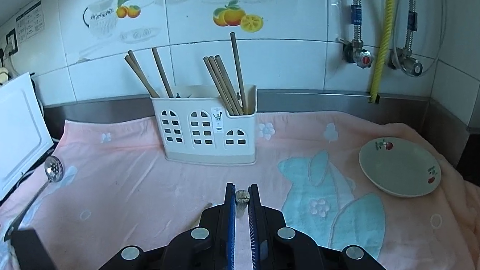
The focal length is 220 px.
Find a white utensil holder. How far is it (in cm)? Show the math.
Position in the image: (198, 129)
Endpoints: (203, 86), (205, 164)
Apparent span = √((205 - 203)² + (164 - 86)²) = 78 px
Physical span ≈ 15.4 cm
Depth = focal length · physical span / apparent span = 220 · 15.4 / 78 = 43.4 cm
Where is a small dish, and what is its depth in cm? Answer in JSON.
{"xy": [397, 165], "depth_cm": 37.3}
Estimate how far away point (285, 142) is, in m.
0.48
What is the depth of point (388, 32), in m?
0.35
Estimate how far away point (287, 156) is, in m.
0.46
